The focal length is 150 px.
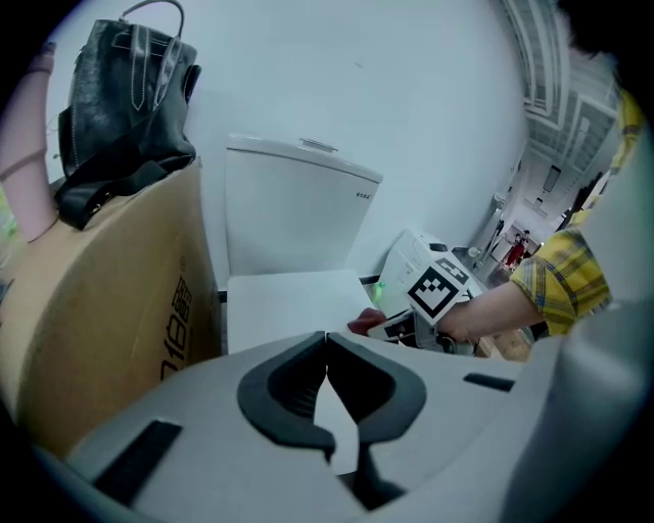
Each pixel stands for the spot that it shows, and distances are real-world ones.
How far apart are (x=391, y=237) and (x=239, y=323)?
0.865 metres

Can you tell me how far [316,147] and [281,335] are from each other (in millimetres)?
391

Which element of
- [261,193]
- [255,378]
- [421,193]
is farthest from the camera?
[421,193]

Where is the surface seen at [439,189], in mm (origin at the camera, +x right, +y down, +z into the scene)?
(686, -430, 762)

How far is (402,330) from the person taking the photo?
221mm

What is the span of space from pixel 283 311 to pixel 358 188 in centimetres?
32.6

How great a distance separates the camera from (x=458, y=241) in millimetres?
1432

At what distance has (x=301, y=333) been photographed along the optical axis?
0.959 feet

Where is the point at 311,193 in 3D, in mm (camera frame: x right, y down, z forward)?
(-32, -141, 309)

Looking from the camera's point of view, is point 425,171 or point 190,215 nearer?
point 190,215

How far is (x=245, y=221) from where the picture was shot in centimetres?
29.4

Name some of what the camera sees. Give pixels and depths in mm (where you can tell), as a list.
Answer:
- lid (291, 302): 333 mm
- black bag (124, 101)

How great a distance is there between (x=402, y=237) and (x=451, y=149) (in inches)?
22.93

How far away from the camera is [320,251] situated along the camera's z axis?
1.404 ft

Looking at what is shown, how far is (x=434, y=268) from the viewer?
7.14 inches

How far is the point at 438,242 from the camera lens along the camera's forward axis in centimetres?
81.0

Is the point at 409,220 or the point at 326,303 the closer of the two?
the point at 326,303

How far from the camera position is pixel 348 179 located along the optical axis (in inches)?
12.53
